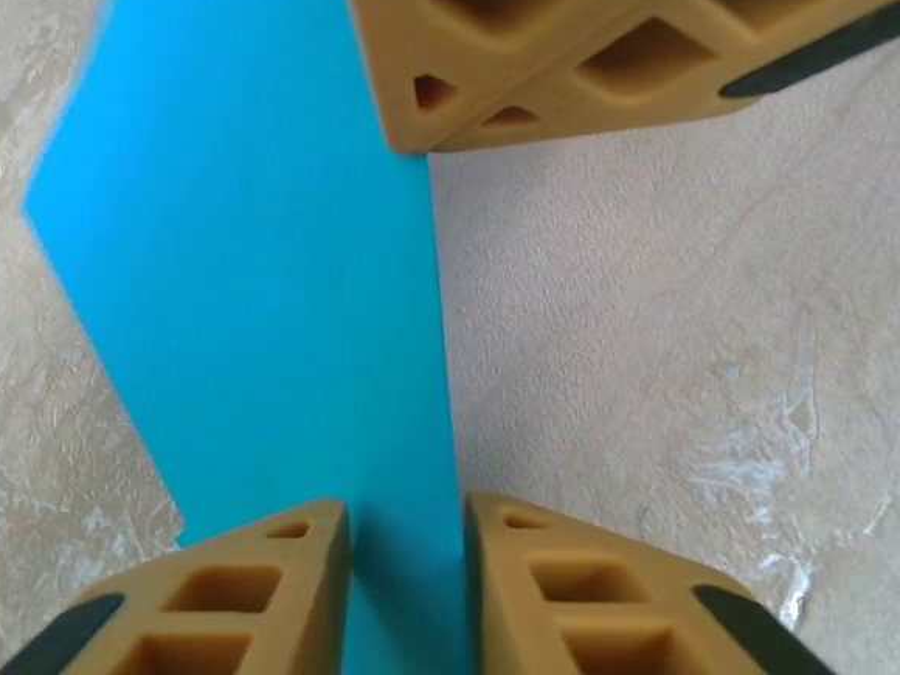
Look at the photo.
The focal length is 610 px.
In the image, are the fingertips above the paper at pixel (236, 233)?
No
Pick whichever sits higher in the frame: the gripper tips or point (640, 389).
Point (640, 389)
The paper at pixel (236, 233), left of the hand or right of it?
Left
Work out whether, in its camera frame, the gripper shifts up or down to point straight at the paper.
Up
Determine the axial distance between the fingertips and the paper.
3.0 inches
